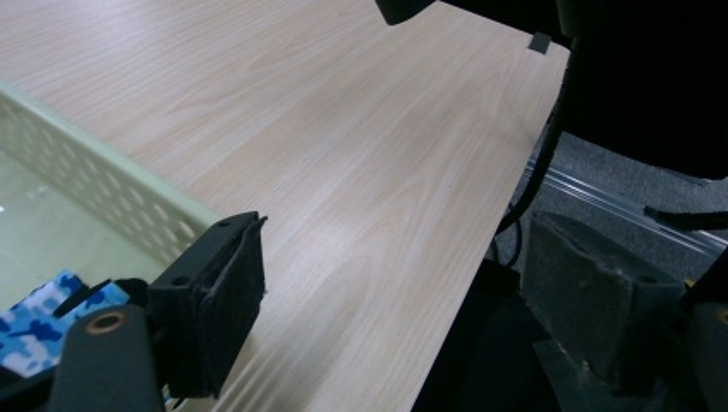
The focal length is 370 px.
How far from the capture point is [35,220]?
0.720 feet

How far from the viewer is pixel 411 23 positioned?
44.2cm

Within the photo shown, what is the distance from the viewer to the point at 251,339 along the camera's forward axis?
0.643 ft

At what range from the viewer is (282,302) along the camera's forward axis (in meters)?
0.210

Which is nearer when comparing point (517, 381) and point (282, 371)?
point (282, 371)

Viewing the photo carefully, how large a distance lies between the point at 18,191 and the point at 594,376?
12.10 inches

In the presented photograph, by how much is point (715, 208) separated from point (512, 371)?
172.6 cm

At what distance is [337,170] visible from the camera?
27.8cm

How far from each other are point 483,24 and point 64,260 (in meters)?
0.484

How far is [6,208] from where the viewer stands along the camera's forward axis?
22.2cm

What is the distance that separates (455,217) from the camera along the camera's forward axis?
26.5 centimetres

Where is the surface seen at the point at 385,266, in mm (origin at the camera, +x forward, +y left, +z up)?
(233, -13, -38)

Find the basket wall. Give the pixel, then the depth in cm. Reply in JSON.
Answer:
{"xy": [103, 184], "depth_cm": 18.0}

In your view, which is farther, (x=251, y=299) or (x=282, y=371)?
(x=282, y=371)

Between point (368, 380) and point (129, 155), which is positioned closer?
point (368, 380)

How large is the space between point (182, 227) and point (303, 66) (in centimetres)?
24.8

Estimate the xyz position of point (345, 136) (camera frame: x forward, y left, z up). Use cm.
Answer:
(30.3, 1.5, 5.7)

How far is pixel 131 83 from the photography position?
1.016ft
